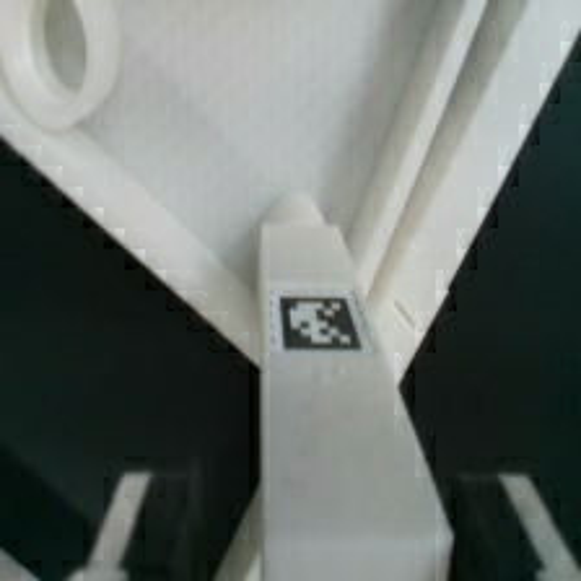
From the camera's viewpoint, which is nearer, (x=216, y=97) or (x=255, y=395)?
(x=216, y=97)

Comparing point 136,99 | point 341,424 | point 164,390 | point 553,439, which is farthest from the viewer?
point 553,439

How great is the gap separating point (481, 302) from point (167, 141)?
15.5 centimetres

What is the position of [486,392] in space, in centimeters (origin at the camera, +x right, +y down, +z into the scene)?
(10.0, 3.2, 21.6)

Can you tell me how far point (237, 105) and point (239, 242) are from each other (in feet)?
0.11

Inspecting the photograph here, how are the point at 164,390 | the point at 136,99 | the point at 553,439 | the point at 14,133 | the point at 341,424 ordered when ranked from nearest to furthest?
the point at 341,424 < the point at 14,133 < the point at 136,99 < the point at 164,390 < the point at 553,439

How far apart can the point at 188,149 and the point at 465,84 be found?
0.377 ft

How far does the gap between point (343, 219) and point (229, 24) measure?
6.9cm

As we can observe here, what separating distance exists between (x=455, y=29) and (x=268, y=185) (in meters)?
0.08

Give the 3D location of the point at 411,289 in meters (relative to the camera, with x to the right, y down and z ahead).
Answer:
(0.048, 0.001, 0.169)

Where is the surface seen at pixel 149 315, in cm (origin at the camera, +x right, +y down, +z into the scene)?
(-6.8, 0.8, 19.3)

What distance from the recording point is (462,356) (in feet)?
0.69

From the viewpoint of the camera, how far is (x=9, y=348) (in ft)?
0.63

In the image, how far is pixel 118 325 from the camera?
0.19m

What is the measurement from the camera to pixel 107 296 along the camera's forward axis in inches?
7.46

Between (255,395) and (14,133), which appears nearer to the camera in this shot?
(14,133)

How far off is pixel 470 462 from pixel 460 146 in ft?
0.36

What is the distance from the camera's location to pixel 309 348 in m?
0.10

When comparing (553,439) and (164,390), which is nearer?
(164,390)

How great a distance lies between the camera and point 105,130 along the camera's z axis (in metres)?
0.17

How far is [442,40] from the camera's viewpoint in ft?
0.53

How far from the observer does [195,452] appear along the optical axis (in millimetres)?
210

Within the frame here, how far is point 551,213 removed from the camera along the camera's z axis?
0.649ft
